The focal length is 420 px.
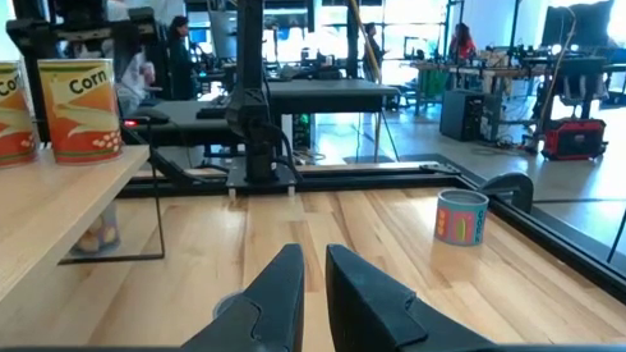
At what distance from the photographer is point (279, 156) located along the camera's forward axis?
816 millimetres

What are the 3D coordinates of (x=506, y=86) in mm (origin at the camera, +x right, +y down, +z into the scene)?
(2137, -990, 4759)

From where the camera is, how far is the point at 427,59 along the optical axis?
5016mm

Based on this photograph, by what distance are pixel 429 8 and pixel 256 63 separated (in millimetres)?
4807

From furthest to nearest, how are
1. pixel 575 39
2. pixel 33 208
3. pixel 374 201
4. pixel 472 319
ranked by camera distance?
pixel 575 39
pixel 374 201
pixel 472 319
pixel 33 208

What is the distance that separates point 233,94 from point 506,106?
4874mm

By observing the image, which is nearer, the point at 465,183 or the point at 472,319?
the point at 472,319

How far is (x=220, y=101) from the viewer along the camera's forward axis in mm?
1356

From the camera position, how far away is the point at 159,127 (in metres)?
1.106

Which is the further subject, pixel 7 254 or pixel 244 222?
pixel 244 222

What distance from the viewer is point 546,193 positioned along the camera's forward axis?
3396 millimetres

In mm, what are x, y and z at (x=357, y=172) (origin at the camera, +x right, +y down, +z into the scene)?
(88, -7, 850)

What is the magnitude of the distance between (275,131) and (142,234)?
0.965 ft

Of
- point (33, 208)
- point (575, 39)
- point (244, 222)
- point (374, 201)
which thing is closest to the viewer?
point (33, 208)

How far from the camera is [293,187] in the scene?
75.6 centimetres

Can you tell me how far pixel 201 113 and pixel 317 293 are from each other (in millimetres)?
920

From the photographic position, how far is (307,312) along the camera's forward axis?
414 mm

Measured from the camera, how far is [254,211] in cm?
67.8

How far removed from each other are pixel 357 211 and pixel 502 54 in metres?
4.524

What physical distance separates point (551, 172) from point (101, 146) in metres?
4.313

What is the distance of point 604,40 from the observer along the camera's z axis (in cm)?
418.8

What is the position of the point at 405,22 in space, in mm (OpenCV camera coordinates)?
(1076, -1798, 4973)

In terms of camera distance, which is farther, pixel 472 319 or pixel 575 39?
pixel 575 39
